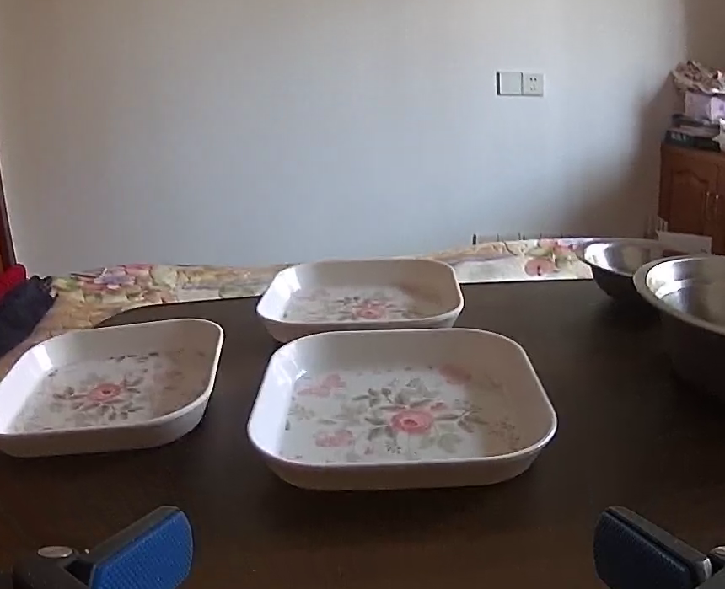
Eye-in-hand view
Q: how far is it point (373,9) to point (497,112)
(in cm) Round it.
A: About 56 cm.
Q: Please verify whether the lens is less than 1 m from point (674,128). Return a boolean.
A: False
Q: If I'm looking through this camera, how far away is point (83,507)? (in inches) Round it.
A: About 11 in.
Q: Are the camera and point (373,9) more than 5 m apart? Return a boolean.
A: False
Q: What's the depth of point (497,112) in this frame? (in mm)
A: About 2132 mm.
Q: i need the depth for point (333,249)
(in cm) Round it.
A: About 225 cm.
